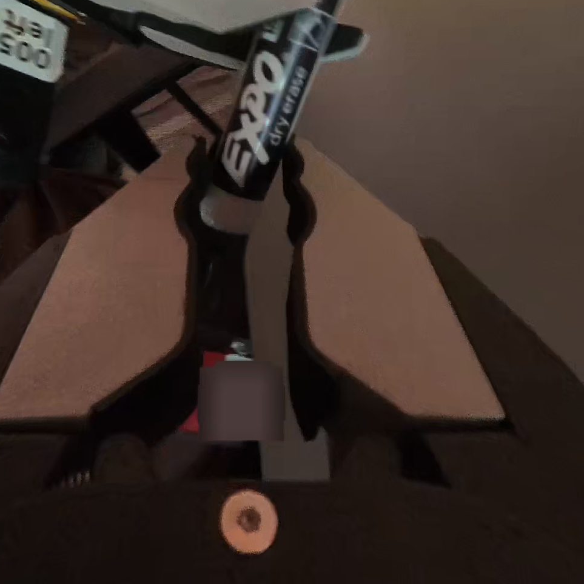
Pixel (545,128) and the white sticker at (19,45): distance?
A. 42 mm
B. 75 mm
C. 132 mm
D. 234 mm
D. 234 mm
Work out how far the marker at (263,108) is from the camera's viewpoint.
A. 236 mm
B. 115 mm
B. 115 mm
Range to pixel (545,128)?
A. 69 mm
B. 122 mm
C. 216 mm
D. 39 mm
C. 216 mm
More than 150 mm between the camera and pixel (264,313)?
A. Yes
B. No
A. Yes
